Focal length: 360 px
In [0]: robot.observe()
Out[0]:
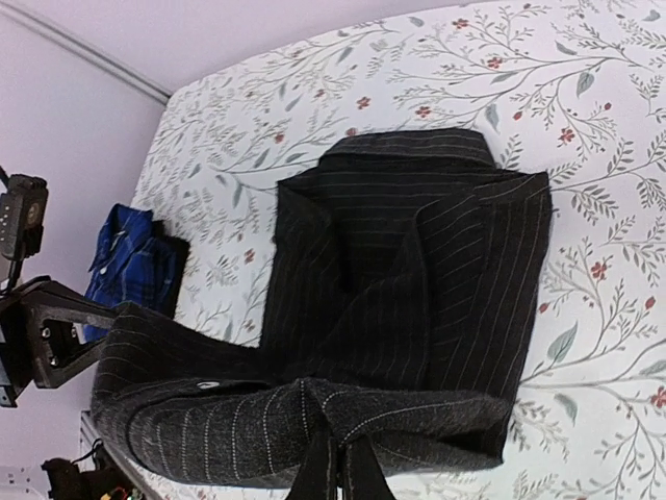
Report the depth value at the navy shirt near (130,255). The distance between the lens and the navy shirt near (130,255) is 43.7 centimeters.
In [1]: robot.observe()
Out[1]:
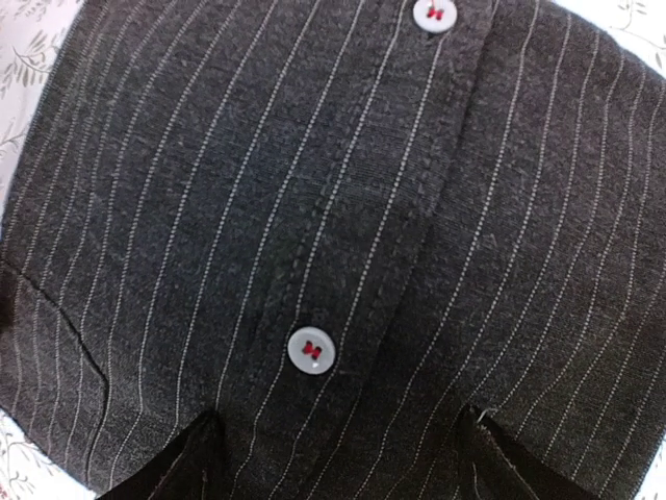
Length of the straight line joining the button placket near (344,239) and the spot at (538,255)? distance from the button placket near (344,239) to the spot at (538,255) is roughly 5.2 centimeters
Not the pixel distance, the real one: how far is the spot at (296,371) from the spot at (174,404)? Taking depth into account, the spot at (296,371) and the spot at (174,404) are 3.9 centimeters apart.
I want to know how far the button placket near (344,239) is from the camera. The button placket near (344,239) appears at a camera distance of 8.5 centimeters.
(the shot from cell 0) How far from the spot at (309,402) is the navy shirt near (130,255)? The Euclidean distance from the navy shirt near (130,255) to the spot at (309,402) measures 44.1 centimeters.
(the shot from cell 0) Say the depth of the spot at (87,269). Looking through the camera, the spot at (87,269) is about 60.4 centimeters away.
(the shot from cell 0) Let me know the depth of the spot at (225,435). From where the picture was taken, the spot at (225,435) is about 9.9 centimeters away.
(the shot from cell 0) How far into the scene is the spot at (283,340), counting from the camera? The spot at (283,340) has a depth from the camera of 31.4 centimeters.
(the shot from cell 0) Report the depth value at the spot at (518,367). In camera coordinates, the spot at (518,367) has a depth of 21.6 centimeters.
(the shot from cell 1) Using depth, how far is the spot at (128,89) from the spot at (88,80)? Taking depth into account, the spot at (128,89) and the spot at (88,80) are 2.2 centimeters apart.
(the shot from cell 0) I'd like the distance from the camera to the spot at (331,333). The spot at (331,333) sits 28.9 centimeters from the camera.
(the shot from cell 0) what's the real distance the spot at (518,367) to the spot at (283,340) Straight-line distance, the spot at (518,367) to the spot at (283,340): 20.1 centimeters.
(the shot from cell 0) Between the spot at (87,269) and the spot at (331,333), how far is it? The spot at (87,269) lies at a distance from the spot at (331,333) of about 59.3 centimeters.
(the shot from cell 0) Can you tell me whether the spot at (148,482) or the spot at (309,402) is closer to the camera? Comparing the spot at (148,482) with the spot at (309,402), the nearer to the camera is the spot at (309,402).
